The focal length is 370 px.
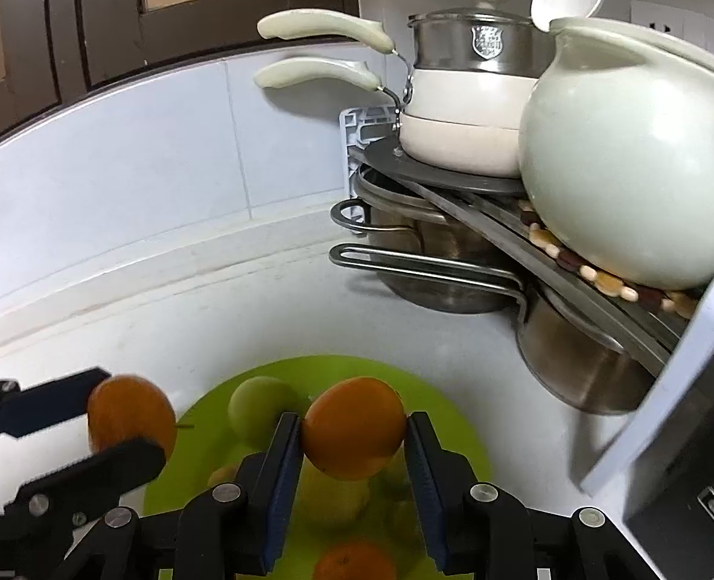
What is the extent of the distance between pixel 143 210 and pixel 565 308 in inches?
17.01

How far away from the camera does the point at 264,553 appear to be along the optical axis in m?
0.061

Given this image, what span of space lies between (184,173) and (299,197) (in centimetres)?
14.4

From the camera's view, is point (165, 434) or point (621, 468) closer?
point (165, 434)

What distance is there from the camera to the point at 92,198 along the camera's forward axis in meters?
0.343

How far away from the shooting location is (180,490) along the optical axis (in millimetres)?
195

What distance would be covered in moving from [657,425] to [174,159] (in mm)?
471

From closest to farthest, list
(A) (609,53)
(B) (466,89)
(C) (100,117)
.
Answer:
1. (A) (609,53)
2. (B) (466,89)
3. (C) (100,117)

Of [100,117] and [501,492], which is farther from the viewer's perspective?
[100,117]

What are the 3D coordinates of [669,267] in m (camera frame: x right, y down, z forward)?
(0.147, -0.015, 0.130)

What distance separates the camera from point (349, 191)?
43.2 cm

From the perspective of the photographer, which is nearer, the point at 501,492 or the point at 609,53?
the point at 501,492

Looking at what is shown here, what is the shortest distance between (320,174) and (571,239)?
33.3cm

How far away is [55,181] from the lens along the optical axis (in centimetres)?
31.1

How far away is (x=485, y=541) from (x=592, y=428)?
0.235 m

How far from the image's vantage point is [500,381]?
0.913ft

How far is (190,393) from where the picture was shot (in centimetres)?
28.2

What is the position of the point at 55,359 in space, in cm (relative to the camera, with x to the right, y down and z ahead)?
(-34.7, 7.1, 31.9)

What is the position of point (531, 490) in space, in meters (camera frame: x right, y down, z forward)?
(0.115, 0.129, 0.198)

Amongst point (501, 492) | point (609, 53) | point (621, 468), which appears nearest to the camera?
point (501, 492)

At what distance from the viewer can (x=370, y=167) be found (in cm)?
35.8

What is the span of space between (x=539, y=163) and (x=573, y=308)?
10.1 centimetres

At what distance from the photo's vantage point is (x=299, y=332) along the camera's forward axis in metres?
0.339
